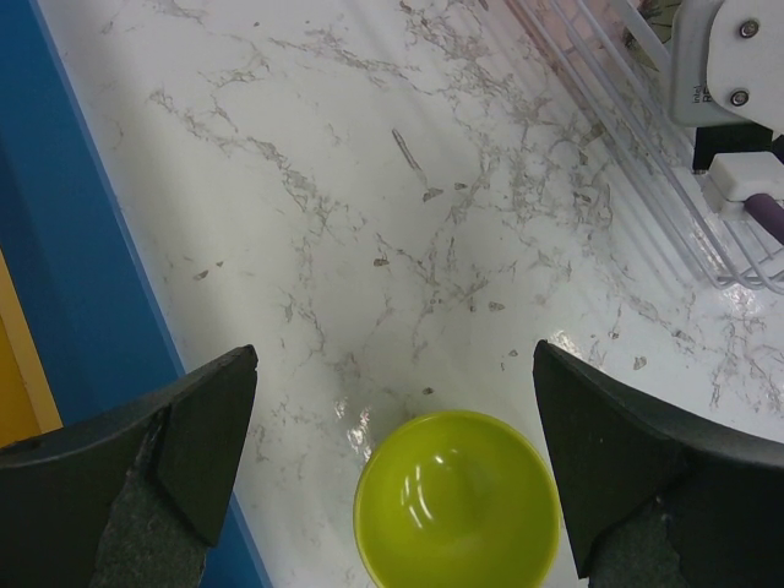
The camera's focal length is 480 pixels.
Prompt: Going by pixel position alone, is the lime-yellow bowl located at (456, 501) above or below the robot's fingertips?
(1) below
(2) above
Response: (1) below

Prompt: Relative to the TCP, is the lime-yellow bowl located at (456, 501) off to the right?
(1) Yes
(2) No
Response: (1) Yes

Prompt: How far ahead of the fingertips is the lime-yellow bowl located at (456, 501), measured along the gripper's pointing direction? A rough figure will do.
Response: 1 cm

